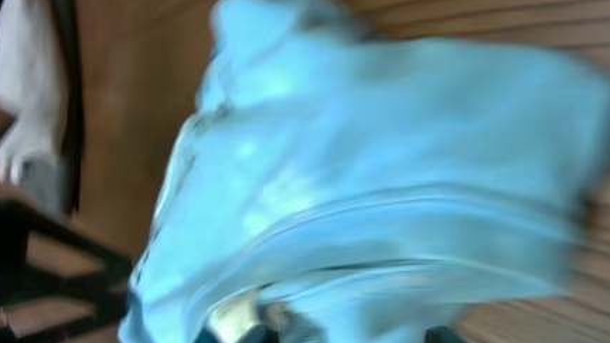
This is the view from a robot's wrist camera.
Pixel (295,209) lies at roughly 169 millimetres from the camera.
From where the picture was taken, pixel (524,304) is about 152 millimetres away.
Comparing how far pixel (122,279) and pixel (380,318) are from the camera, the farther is pixel (122,279).
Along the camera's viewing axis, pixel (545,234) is 134 millimetres out.
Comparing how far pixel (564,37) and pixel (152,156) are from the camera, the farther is pixel (152,156).
